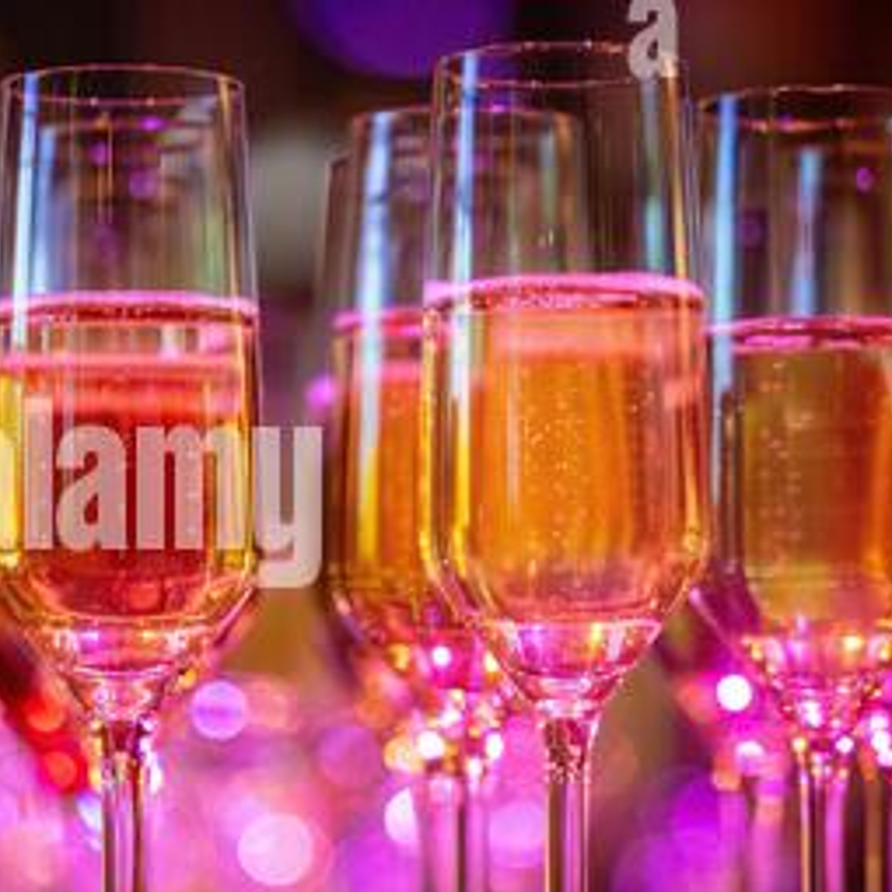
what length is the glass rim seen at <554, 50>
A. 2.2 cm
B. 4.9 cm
B
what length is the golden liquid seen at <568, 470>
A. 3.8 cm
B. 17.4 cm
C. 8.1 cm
C
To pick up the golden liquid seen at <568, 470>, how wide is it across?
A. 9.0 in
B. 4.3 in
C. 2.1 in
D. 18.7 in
C
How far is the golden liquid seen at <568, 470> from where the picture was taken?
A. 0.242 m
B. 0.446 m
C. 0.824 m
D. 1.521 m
C
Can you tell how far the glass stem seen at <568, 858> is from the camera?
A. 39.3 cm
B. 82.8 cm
B
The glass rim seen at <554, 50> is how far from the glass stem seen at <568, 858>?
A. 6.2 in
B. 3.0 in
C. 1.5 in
A
